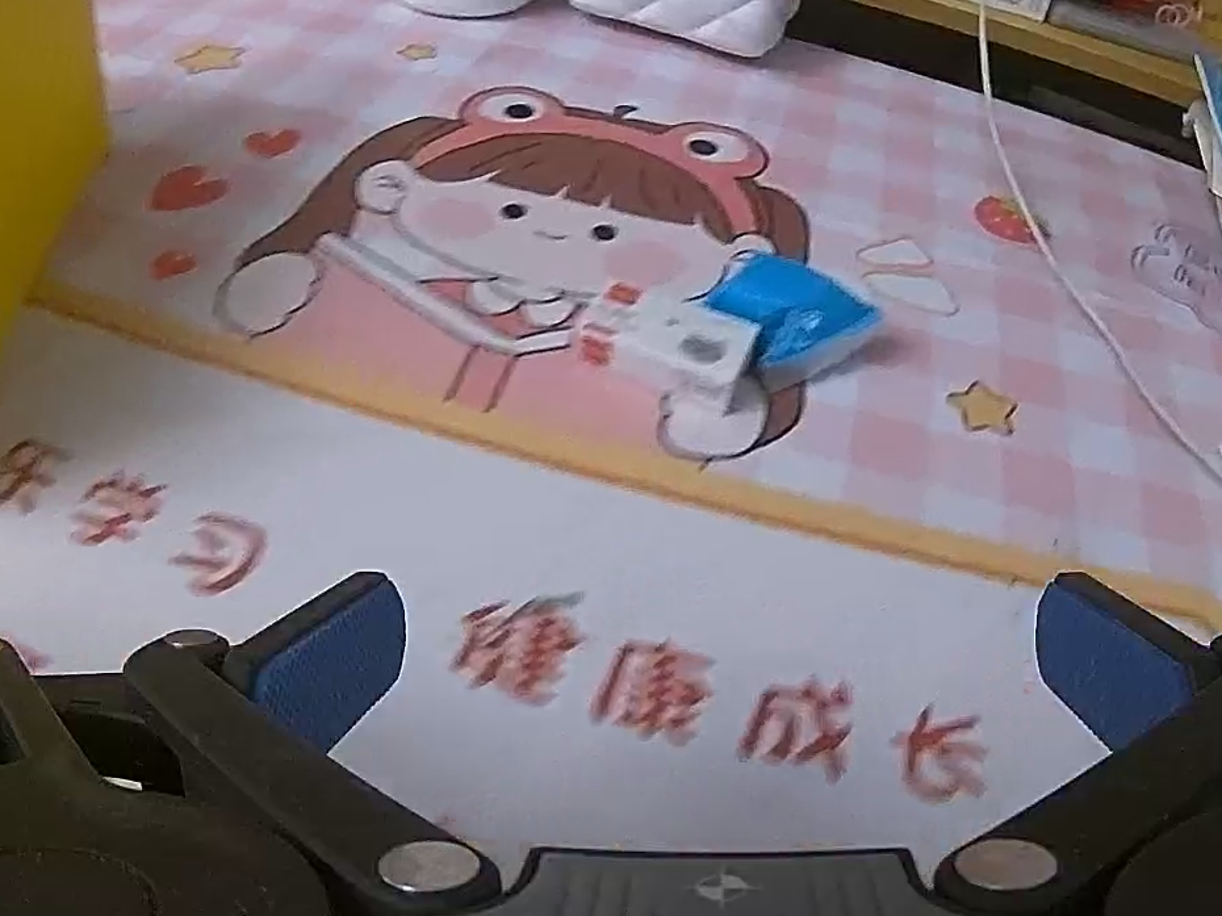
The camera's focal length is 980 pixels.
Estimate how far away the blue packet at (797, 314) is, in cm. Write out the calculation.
Real span: about 4.7 cm
Opposite edges: (755, 256), (834, 364)
Span in pixels = sqrt((834 - 755)^2 + (364 - 256)^2) = 134 px
Depth = focal length * real span / span in pixels = 980 * 4.7 / 134 = 34.4 cm
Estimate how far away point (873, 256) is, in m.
0.393
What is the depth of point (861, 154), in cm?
46.0
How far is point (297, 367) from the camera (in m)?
0.292
